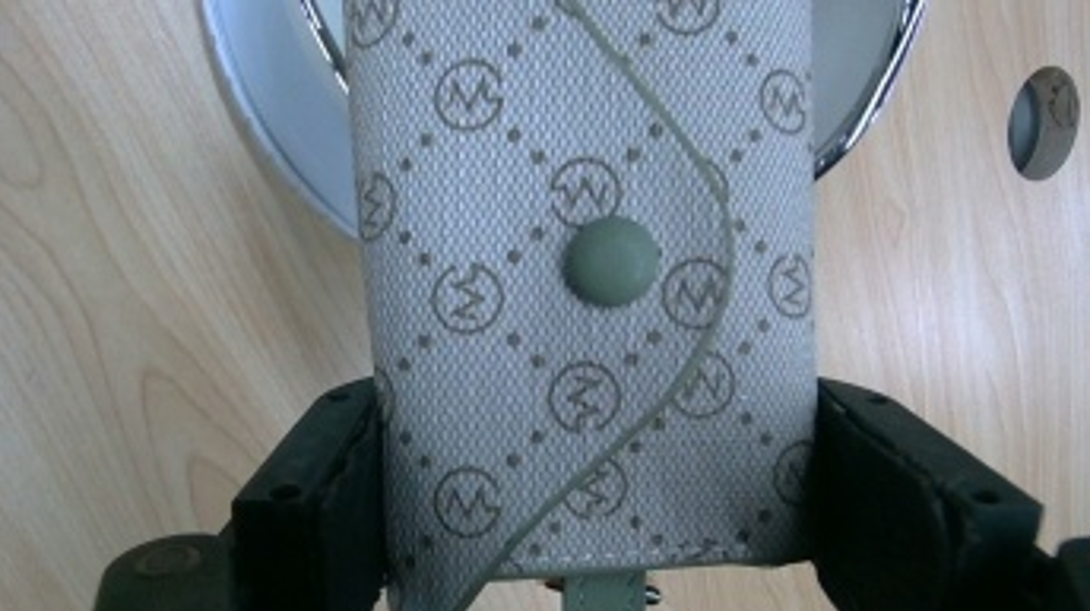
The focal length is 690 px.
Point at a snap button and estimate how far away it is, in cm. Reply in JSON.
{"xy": [613, 258], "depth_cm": 7.4}
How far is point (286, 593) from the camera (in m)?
0.066
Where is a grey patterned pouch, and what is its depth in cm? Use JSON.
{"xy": [581, 299], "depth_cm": 7.6}
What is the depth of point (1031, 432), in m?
0.357
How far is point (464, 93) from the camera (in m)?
0.075
